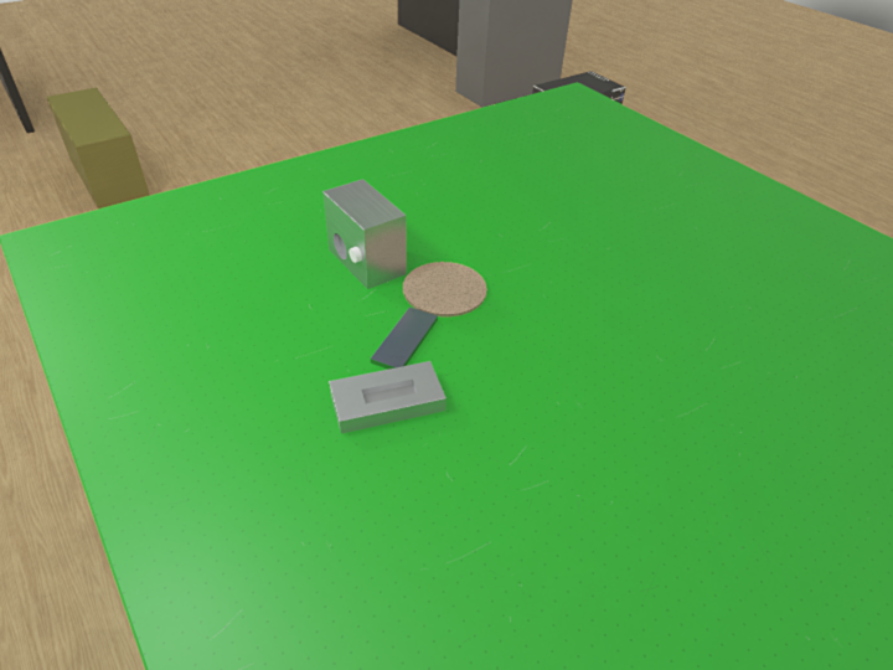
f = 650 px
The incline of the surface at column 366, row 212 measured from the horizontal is 0°.
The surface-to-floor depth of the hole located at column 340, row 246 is 0.7 cm.
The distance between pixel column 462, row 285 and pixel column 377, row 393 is 18.8 cm.
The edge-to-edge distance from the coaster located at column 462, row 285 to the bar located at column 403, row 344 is 0.4 cm.
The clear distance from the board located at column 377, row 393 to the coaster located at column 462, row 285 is 8.5 cm.
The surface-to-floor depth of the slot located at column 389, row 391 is 0.7 cm.
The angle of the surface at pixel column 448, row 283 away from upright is 90°.
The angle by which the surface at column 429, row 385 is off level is 0°.
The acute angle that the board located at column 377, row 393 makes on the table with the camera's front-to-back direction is 70°.
